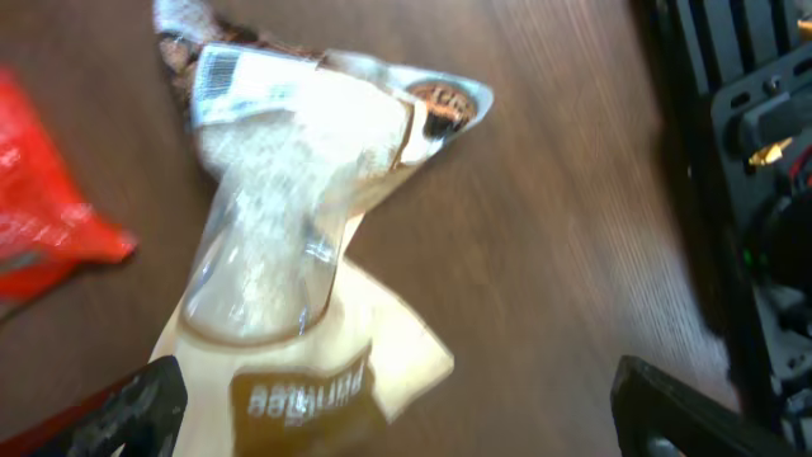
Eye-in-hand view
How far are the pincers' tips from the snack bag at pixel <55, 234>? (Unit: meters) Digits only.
0.185
